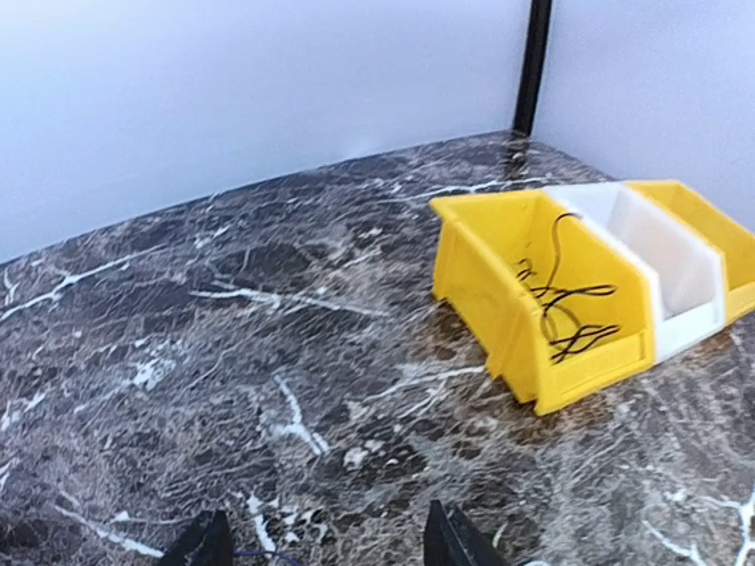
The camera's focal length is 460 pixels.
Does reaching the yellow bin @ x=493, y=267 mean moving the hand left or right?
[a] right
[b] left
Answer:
a
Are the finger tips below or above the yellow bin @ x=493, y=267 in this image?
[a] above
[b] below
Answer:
b
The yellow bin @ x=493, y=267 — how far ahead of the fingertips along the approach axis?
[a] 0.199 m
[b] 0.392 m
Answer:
a
